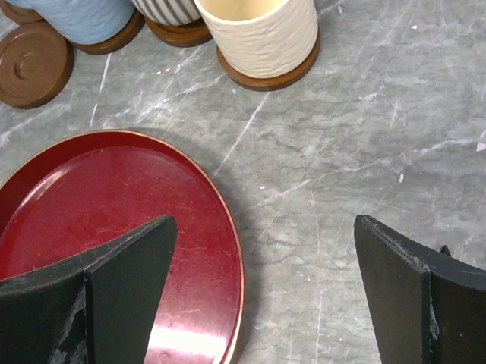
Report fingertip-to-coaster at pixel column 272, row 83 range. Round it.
21 centimeters
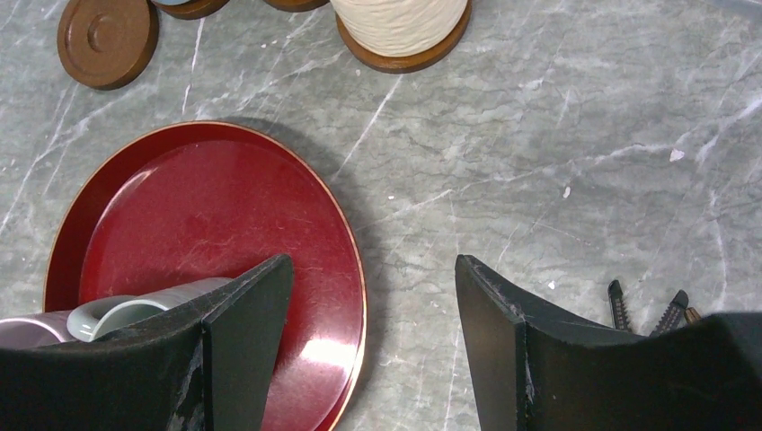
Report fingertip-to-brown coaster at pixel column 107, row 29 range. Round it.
40 centimeters
